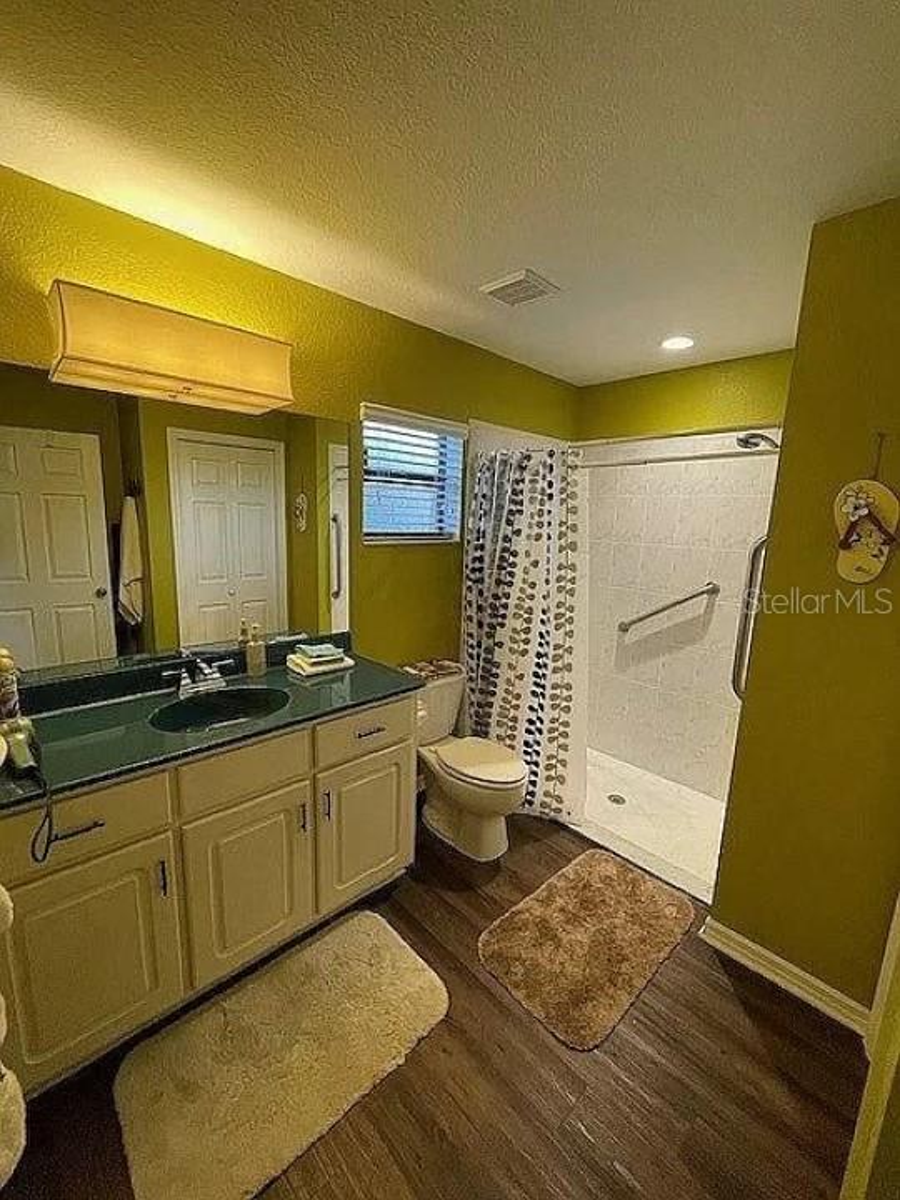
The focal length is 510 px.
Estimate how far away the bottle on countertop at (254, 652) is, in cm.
192.6
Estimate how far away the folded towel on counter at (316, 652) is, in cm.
204.7
